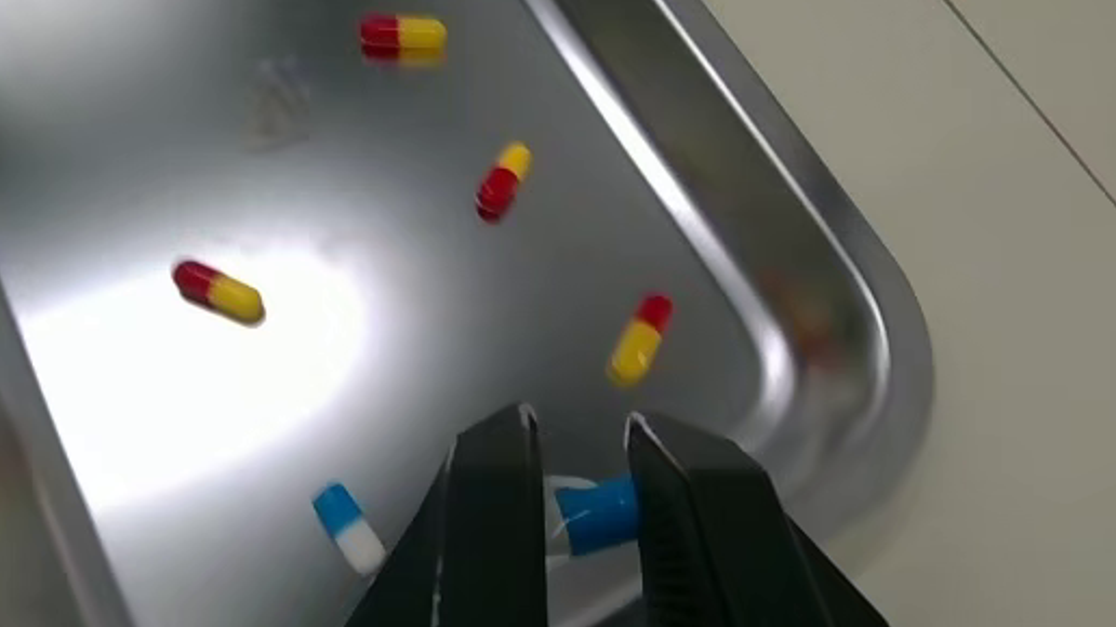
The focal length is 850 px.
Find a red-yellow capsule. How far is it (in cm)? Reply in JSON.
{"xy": [202, 284], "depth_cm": 19.4}
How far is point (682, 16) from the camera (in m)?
0.219
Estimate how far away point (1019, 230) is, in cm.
24.1
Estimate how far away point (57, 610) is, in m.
0.165
